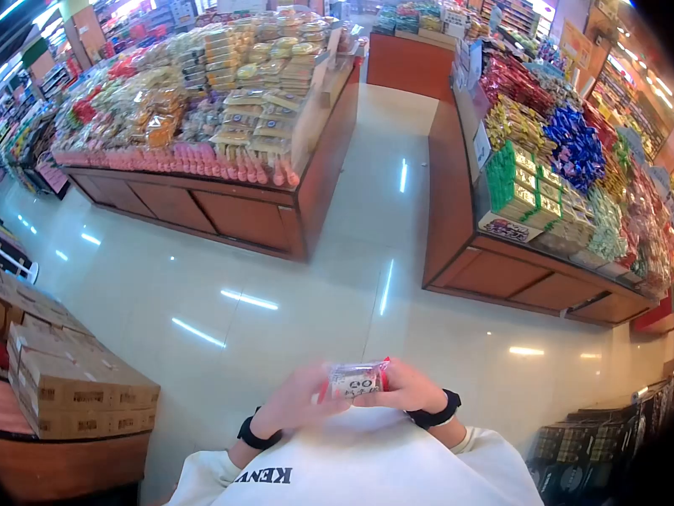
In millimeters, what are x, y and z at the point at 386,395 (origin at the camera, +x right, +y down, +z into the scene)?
(61, 167, 267)

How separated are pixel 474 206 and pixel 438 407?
934 mm

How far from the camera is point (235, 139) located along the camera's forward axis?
80.3 centimetres

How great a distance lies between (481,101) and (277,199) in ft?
3.723

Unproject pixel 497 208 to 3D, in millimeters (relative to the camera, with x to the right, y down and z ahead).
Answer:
(598, -160, 818)

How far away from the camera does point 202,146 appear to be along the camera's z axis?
849mm

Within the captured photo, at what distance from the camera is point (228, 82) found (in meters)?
0.812

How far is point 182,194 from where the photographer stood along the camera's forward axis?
51.55 inches

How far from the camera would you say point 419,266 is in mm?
1712

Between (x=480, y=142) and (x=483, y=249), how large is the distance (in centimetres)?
49.8

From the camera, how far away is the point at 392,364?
0.293 m

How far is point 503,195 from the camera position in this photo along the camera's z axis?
792 mm

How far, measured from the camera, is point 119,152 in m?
0.939

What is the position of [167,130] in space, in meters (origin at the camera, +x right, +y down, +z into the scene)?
(-0.708, -0.519, 0.831)

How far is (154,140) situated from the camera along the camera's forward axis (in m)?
0.856
